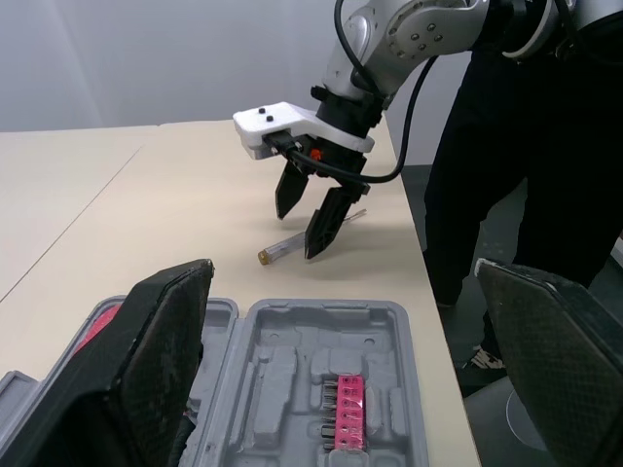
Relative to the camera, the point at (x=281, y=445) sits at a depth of 22.0 cm.
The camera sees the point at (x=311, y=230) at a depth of 34.0 cm.
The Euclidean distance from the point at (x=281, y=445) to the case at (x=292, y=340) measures 7.4 cm.
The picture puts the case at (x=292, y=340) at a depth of 27.9 cm.
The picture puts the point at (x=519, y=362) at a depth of 8.3 cm.
